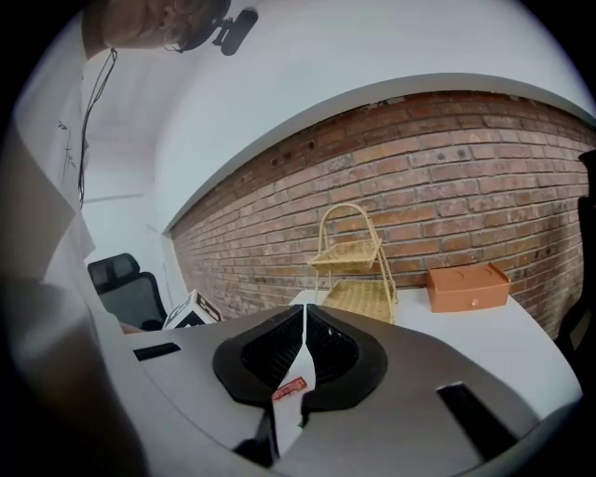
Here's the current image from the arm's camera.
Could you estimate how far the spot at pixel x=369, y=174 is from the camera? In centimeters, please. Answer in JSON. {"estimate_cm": 44.3}
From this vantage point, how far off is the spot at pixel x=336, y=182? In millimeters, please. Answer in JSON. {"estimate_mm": 502}
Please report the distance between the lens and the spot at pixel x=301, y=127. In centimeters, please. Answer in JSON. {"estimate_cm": 46.2}
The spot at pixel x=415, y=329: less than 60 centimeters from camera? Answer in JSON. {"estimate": true}
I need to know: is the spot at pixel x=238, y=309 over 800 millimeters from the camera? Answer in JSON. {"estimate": true}
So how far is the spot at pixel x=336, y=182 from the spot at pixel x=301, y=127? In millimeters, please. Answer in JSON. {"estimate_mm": 256}
